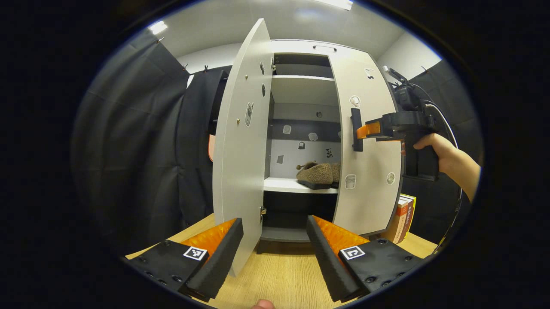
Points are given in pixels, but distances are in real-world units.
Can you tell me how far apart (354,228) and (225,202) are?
43.4cm

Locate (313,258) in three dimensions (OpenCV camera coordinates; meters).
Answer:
(0.151, 0.439, 0.370)

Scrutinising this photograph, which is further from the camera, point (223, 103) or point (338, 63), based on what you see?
point (338, 63)

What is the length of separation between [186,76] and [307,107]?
115.3cm

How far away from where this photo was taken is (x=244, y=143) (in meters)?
0.242

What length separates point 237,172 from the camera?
0.706ft

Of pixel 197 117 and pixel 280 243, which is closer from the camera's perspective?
pixel 280 243

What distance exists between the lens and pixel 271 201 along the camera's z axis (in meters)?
0.656

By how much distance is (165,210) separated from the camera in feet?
2.242

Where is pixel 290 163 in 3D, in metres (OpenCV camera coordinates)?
(0.084, 0.041, 0.694)

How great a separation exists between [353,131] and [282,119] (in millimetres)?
413

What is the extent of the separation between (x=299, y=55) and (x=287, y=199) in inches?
32.28

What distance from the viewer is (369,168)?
0.350m

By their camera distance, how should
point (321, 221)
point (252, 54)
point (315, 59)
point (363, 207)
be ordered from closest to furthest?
point (321, 221)
point (252, 54)
point (363, 207)
point (315, 59)

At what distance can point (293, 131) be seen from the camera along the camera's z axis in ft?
2.251

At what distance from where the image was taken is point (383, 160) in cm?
34.3

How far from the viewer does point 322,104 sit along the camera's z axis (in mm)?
664

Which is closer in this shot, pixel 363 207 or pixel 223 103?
pixel 223 103

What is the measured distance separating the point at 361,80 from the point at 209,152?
1059 millimetres

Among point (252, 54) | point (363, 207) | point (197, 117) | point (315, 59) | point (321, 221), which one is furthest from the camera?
point (197, 117)

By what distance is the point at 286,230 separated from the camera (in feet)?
1.451

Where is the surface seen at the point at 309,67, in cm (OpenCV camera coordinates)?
(18.6, -54.0, 56.8)

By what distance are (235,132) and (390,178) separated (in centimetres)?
49.3
